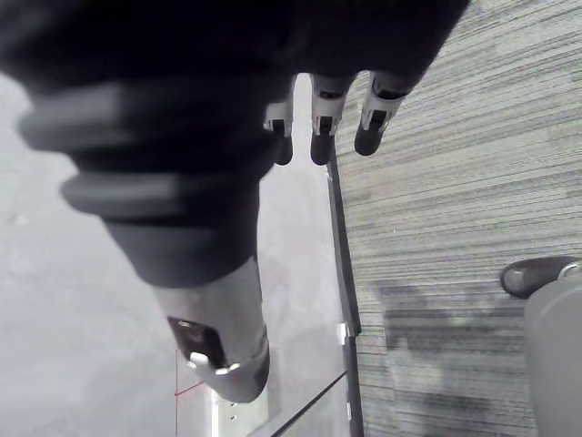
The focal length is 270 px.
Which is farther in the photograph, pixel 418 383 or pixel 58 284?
pixel 418 383

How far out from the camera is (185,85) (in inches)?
1.71

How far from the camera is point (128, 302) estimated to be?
0.769 feet

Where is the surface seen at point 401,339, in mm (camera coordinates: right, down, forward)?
(242, 226, 556)

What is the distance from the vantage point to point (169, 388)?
25.3 centimetres

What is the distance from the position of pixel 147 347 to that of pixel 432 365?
51.9 centimetres

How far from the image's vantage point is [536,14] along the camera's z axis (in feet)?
1.75

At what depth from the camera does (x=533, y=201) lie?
486mm

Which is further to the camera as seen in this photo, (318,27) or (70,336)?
(70,336)

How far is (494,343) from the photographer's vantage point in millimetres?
482

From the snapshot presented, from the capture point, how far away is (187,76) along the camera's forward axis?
43 mm

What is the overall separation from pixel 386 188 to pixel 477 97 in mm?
254

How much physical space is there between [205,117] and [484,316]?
0.62 metres

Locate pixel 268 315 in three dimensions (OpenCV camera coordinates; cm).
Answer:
(-2.1, 13.0, 40.8)

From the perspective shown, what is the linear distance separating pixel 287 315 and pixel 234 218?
0.42 meters

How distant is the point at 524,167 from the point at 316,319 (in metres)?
0.48

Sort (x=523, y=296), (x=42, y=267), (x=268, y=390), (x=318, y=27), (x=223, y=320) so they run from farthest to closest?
(x=523, y=296)
(x=268, y=390)
(x=42, y=267)
(x=223, y=320)
(x=318, y=27)

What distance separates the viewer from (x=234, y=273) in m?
0.07

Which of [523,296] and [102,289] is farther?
[523,296]

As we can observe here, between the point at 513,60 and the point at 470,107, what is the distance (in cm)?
11.8

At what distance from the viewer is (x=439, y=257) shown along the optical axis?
548mm

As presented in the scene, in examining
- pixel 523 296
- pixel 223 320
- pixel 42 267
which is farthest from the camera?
pixel 523 296

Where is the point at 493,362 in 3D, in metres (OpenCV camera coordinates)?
(0.372, 0.238, 0.477)
